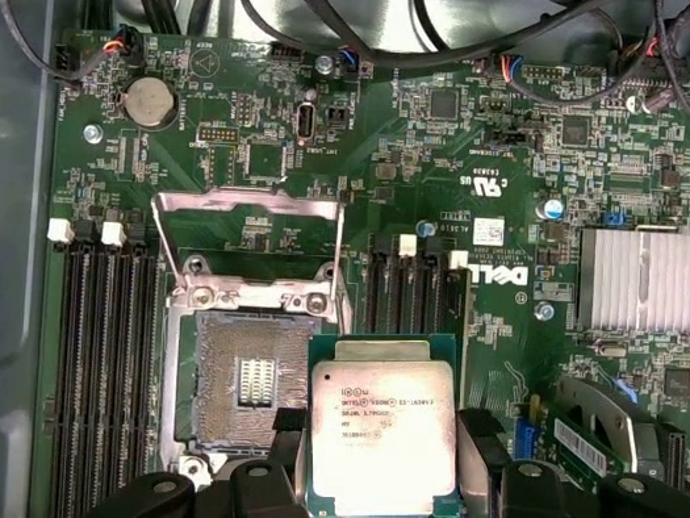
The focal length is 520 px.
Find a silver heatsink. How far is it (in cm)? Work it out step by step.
Position in the image: (638, 274)
Edges: (635, 329), (640, 232)
Apparent size = √((640 − 635)² + (329 − 232)²) = 97 px
Physical size ≈ 4.0 cm
Distance from the camera = focal length × physical size / apparent size = 520 × 4.0 / 97 = 21.4 cm
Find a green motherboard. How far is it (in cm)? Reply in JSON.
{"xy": [497, 179], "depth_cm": 22.3}
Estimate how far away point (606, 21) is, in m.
0.217
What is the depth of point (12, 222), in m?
0.195
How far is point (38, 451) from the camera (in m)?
0.212
